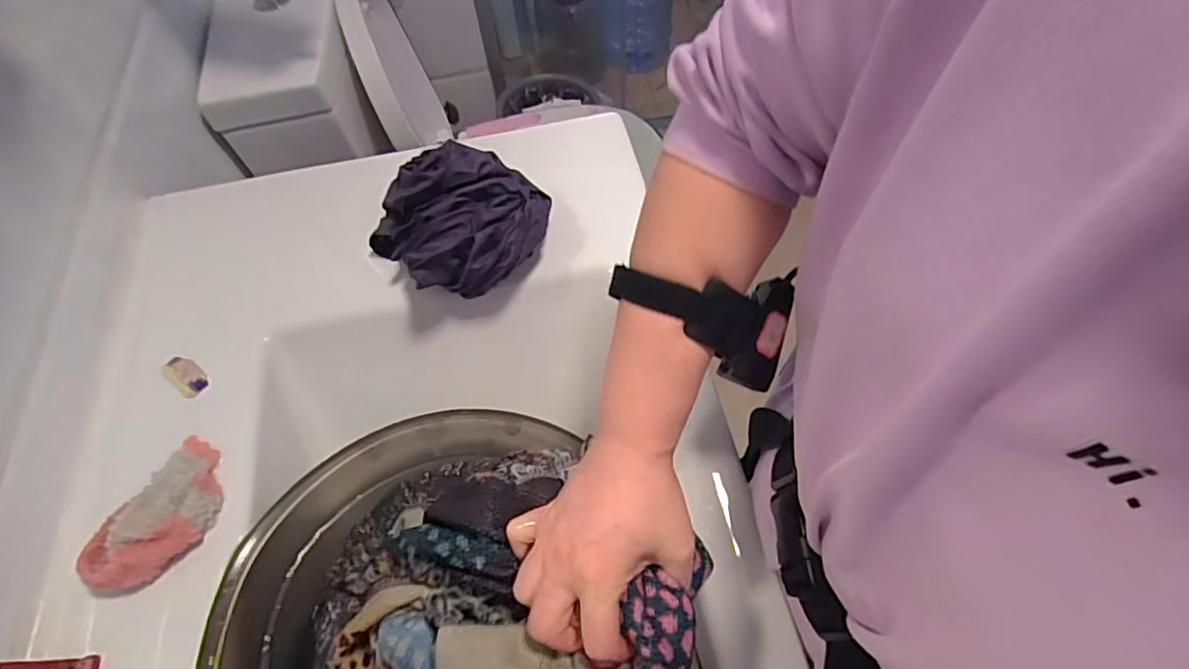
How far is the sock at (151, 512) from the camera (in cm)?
42.8
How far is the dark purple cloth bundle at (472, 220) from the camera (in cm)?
52.2
